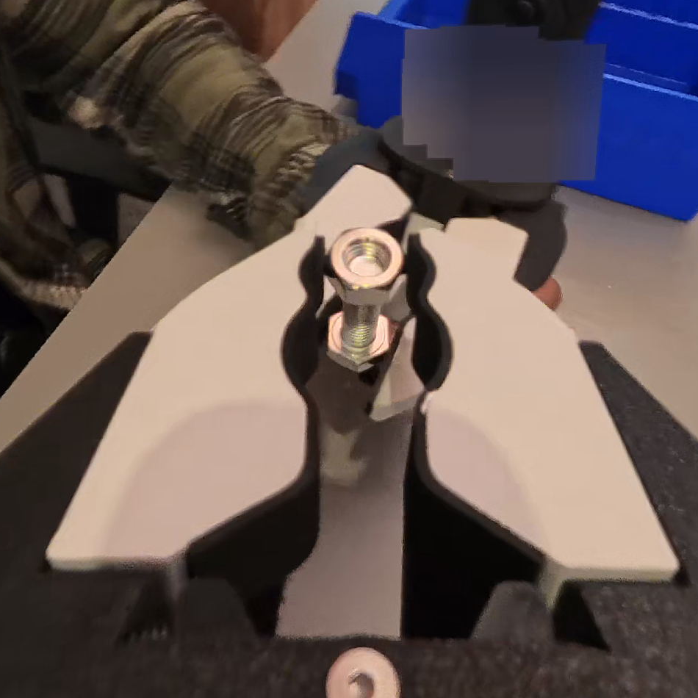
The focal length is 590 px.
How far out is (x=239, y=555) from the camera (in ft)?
0.232

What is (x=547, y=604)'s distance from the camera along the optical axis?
6.3 centimetres

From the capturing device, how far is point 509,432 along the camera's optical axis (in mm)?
79

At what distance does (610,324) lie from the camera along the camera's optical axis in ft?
1.227

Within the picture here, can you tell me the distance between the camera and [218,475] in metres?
0.074

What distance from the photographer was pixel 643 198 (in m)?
0.417

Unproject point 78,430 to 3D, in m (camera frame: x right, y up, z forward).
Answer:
(-0.035, -0.010, 0.080)

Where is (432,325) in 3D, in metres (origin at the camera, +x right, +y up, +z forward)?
(0.014, 0.005, 0.098)

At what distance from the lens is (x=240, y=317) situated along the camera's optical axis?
0.099 meters

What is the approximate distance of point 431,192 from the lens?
22.0 cm

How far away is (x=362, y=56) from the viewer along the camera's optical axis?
396mm
